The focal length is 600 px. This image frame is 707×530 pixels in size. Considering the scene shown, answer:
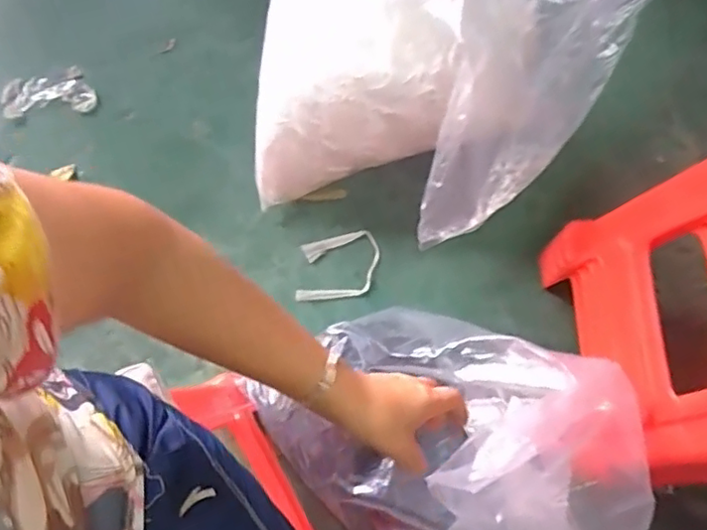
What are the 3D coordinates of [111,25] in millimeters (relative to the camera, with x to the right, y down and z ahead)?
(-454, -450, 1122)

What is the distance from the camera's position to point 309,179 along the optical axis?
1030 mm

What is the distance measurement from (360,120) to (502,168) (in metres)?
0.228

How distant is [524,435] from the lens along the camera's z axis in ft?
2.093

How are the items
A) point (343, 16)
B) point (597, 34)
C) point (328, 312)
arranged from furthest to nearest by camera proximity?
point (328, 312) → point (343, 16) → point (597, 34)

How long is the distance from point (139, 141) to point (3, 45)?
0.348 meters

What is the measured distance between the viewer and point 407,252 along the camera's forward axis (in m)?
1.051

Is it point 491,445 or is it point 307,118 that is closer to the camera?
point 491,445

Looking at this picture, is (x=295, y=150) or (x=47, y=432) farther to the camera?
(x=295, y=150)

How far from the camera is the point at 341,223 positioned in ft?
3.493

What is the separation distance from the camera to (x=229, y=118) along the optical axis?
1195 mm

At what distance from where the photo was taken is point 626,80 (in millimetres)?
1295

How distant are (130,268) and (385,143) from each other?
2.245 ft

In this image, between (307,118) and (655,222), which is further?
(307,118)

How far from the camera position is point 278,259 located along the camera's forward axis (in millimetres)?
1041

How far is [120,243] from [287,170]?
27.52 inches

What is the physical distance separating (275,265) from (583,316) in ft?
1.638

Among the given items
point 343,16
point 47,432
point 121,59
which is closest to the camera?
point 47,432

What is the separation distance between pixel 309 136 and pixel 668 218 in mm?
530

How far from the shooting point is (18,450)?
271mm

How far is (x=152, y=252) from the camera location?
343mm

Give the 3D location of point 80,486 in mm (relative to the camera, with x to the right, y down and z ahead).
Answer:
(-153, 125, 336)

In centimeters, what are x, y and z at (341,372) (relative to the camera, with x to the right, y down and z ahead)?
(-0.9, 7.9, 44.2)
